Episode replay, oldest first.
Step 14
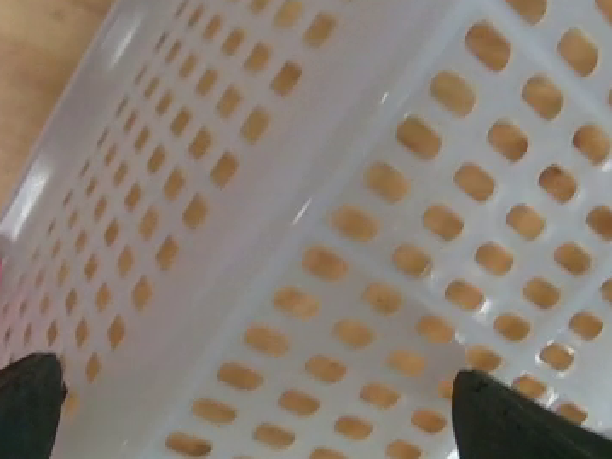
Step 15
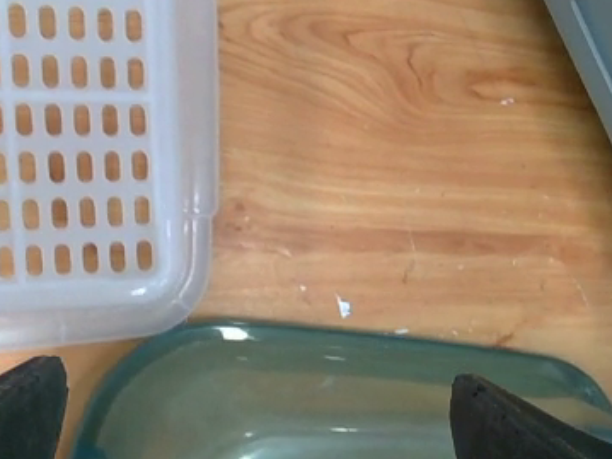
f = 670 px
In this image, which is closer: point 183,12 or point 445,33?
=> point 183,12
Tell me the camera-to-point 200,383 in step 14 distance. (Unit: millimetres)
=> about 128 millimeters
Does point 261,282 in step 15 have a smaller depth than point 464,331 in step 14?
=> no
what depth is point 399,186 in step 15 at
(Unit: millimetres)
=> about 393 millimeters
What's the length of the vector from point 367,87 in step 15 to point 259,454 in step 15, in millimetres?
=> about 214 millimeters
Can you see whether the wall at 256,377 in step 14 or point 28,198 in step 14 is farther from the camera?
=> point 28,198 in step 14
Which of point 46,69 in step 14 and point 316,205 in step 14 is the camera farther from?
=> point 46,69 in step 14
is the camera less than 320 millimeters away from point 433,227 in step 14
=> yes
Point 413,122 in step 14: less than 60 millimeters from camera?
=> no
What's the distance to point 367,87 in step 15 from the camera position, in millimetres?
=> about 381 millimeters
